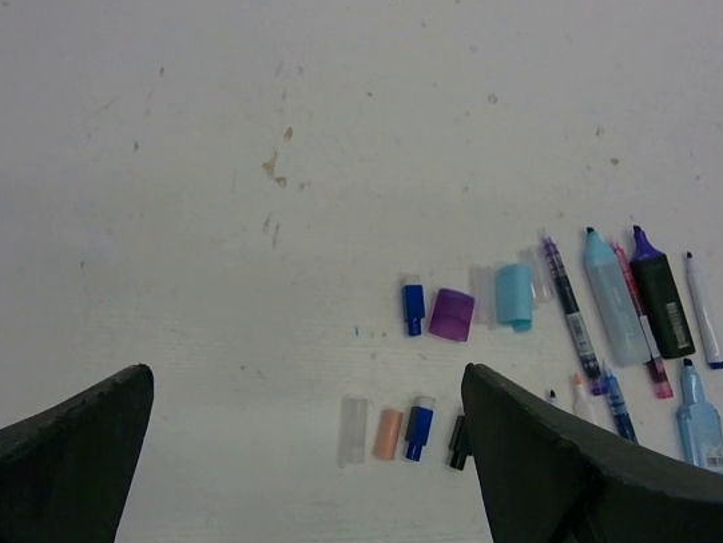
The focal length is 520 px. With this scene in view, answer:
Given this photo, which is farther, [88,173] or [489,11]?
[489,11]

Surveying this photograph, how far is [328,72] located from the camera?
1.304ft

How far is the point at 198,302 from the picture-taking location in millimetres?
335

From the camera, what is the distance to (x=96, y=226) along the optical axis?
33.8 cm

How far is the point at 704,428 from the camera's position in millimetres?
353

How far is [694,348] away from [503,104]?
0.226 m

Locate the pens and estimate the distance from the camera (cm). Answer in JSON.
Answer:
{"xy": [616, 318], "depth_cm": 36.4}

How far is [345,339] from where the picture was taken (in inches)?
13.52

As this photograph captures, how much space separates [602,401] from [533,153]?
0.620 feet

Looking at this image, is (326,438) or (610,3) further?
(610,3)

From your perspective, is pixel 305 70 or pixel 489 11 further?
pixel 489 11

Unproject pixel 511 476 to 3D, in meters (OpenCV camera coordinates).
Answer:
(0.032, 0.044, 0.111)

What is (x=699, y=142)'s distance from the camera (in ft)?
1.423

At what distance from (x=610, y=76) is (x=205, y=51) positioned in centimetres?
32.5

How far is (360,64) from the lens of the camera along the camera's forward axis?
0.403 m

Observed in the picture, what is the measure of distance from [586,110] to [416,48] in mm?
144

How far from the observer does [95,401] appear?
0.110 m

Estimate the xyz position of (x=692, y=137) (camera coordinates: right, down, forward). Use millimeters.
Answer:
(270, -109, 434)
